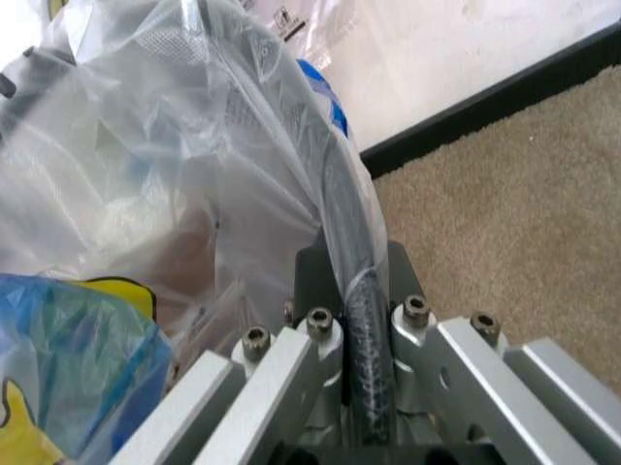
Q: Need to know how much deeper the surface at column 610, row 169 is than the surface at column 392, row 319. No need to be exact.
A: 282 millimeters
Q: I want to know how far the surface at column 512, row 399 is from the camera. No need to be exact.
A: 60 millimeters
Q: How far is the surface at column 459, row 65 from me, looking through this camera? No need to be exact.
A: 416 millimeters
